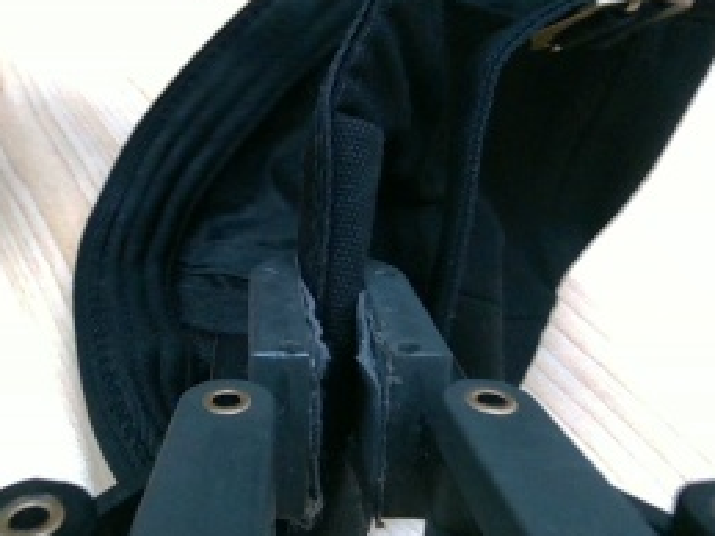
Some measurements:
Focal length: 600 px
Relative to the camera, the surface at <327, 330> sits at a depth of 9.0 centimeters.
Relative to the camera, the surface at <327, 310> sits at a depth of 8.9 centimeters.
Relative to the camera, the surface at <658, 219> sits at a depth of 26.1 centimeters.
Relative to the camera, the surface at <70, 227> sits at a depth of 20.0 centimeters.
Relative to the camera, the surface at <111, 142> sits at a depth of 23.3 centimeters.
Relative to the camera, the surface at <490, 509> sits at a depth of 5.9 centimeters.
